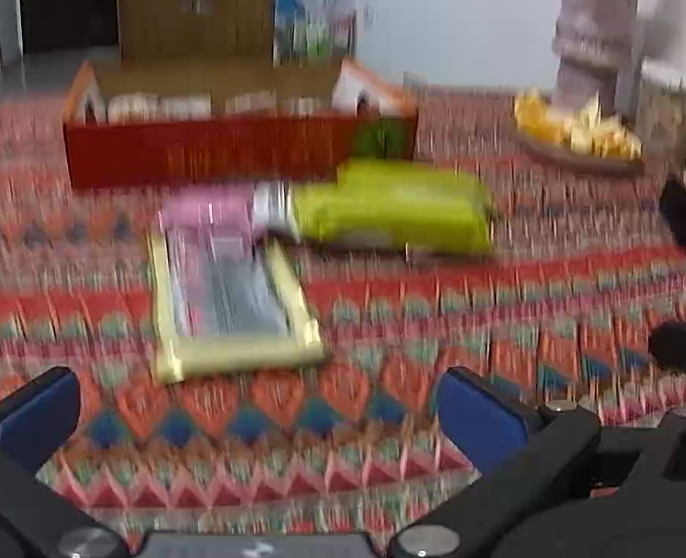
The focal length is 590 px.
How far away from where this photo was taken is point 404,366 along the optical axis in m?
0.33

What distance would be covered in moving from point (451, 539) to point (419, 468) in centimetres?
21.6

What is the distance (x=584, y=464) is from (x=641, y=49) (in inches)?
38.06

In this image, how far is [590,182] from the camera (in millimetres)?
612

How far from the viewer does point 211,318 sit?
0.33 metres

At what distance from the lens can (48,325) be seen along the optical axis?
0.32m

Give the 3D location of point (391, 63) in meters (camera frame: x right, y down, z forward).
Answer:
(0.177, -0.722, 1.882)

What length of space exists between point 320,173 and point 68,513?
496 mm

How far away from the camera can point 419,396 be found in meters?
0.31

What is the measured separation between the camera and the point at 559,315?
391 millimetres

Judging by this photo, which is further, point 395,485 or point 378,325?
point 378,325

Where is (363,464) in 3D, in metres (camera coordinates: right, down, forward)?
(0.011, 0.088, 0.269)

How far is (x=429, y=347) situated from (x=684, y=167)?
57.5 centimetres

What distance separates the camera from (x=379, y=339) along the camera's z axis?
0.35 meters

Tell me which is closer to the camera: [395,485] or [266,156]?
[395,485]

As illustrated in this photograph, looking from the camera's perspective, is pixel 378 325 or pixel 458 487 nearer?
pixel 458 487

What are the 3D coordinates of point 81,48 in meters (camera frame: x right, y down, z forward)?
(-2.144, -1.907, 4.246)

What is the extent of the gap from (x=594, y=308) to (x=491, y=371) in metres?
0.12

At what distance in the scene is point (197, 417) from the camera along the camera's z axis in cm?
28.2

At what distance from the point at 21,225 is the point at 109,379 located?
20.7cm

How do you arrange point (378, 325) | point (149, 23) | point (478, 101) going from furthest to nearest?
point (149, 23) > point (478, 101) > point (378, 325)

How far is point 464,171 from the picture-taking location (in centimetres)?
60.3

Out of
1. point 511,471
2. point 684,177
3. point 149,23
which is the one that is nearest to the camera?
point 511,471
